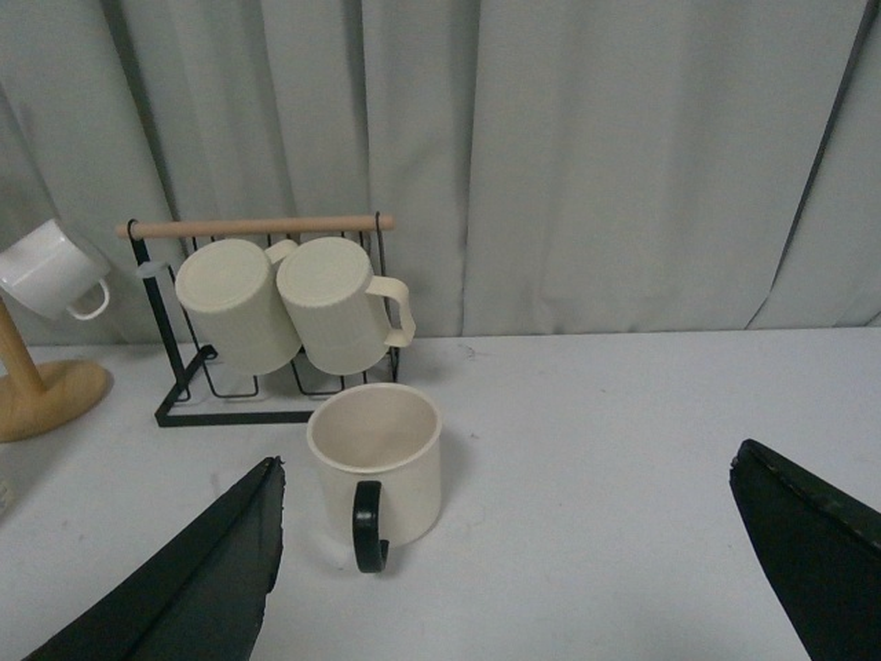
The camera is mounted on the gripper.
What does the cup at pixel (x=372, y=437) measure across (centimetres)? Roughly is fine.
I'd say 8 centimetres.
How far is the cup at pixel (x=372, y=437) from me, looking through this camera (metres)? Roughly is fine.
0.45 metres from the camera.
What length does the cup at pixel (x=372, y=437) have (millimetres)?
About 119 millimetres.
